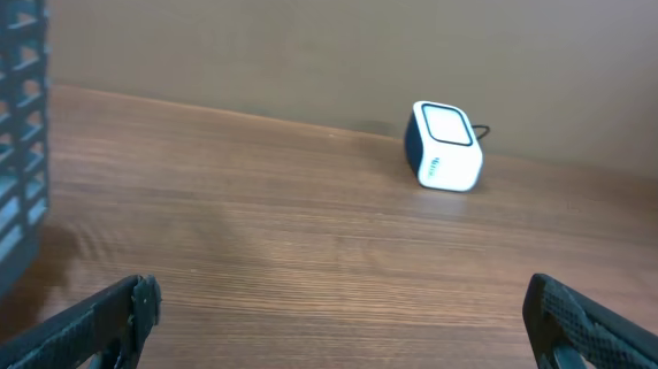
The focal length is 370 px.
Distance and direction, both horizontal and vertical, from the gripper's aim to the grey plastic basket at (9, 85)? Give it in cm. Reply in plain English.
Shift 17.8 centimeters left and 2.2 centimeters up.
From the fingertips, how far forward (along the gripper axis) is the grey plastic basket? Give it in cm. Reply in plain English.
Looks like 12.7 centimeters.
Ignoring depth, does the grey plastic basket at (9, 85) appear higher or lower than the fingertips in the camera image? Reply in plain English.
The grey plastic basket at (9, 85) is higher in the camera image.
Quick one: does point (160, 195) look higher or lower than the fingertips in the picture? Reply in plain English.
Point (160, 195) is higher in the picture.
